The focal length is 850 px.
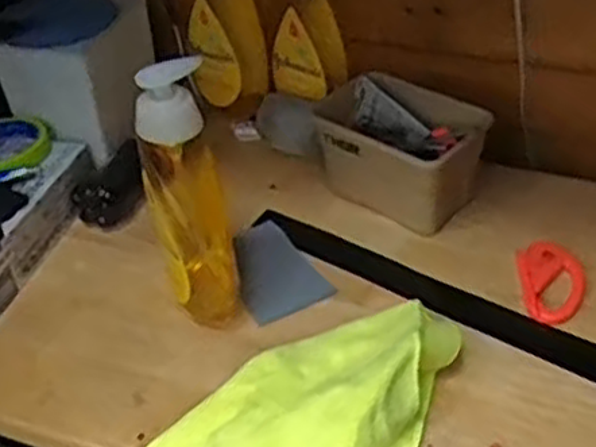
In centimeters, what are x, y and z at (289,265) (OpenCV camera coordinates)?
(-0.8, 3.9, 80.6)

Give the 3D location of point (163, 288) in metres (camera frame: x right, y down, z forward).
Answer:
(-0.122, 0.059, 0.788)

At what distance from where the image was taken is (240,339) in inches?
29.27

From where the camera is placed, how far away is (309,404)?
24.23 inches

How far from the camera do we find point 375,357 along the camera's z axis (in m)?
0.67

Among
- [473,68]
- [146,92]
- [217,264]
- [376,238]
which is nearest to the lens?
[146,92]

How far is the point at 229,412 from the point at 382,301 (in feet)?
0.60

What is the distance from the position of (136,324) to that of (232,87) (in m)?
0.33

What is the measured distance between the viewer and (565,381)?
0.67 metres

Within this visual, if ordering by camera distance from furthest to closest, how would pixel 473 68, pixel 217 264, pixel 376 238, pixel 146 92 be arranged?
1. pixel 473 68
2. pixel 376 238
3. pixel 217 264
4. pixel 146 92

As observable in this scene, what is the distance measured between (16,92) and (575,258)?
579 millimetres

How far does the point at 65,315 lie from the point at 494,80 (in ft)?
1.64

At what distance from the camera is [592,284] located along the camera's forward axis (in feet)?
2.44

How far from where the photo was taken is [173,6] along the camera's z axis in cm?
101.5

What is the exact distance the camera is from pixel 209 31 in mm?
949

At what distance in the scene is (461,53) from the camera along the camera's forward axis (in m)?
0.91

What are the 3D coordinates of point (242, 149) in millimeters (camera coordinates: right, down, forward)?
(-63, -84, 966)

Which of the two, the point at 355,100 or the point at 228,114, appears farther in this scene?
the point at 228,114

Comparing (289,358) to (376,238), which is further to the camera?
(376,238)

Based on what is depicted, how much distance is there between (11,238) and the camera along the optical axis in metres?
0.79

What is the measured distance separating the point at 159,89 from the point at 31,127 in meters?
0.30

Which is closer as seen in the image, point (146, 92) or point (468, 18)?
point (146, 92)

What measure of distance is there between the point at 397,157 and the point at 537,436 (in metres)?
0.28
